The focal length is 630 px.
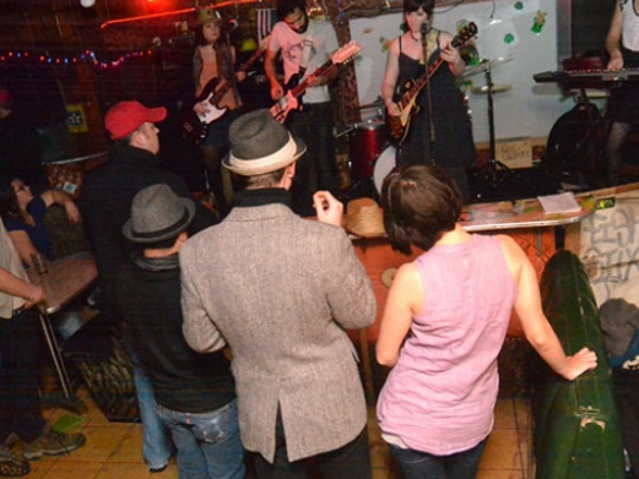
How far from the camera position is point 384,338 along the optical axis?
1.99 m

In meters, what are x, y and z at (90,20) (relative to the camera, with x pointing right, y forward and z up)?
(-2.68, 7.46, 2.57)

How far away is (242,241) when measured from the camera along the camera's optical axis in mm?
1838

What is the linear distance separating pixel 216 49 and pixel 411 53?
80.9 inches

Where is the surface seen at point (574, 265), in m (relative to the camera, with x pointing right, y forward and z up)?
(1.16, 2.84, -0.12)

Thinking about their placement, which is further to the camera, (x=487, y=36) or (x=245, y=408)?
(x=487, y=36)

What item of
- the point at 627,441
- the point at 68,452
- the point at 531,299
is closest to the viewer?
the point at 531,299

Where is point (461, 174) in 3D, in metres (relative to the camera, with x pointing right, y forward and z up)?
(1.04, 4.59, 0.48)

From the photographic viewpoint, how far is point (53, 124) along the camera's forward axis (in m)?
7.22

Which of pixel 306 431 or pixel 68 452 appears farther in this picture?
pixel 68 452

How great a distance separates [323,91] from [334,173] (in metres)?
0.99

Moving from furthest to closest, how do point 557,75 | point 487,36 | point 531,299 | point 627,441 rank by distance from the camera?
point 487,36, point 557,75, point 627,441, point 531,299

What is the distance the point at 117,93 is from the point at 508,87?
453 centimetres

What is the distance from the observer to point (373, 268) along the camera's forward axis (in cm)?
338

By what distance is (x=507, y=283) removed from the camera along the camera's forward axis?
1870 millimetres

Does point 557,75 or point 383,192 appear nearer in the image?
point 383,192

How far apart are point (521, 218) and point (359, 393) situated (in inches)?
59.8

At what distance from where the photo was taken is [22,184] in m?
4.02

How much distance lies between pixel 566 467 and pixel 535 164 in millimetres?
5010

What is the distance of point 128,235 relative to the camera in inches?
88.7

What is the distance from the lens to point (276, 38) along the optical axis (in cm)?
548

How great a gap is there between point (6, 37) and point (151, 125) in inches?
190

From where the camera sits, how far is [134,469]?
3.42m
